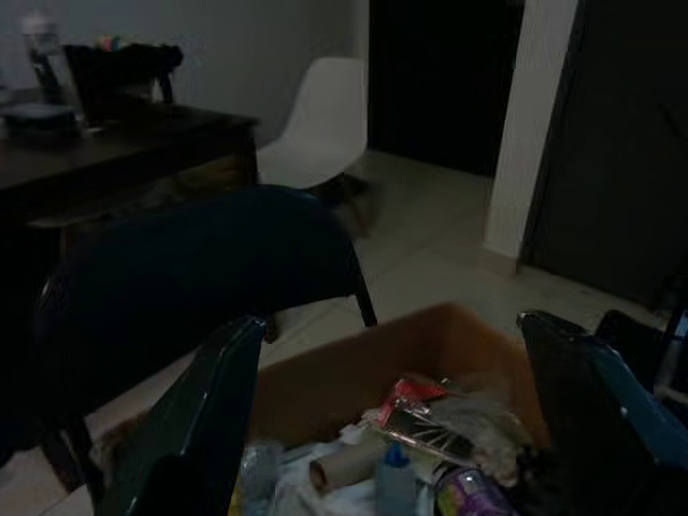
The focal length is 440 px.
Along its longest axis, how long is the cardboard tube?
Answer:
3.5 in, roughly.
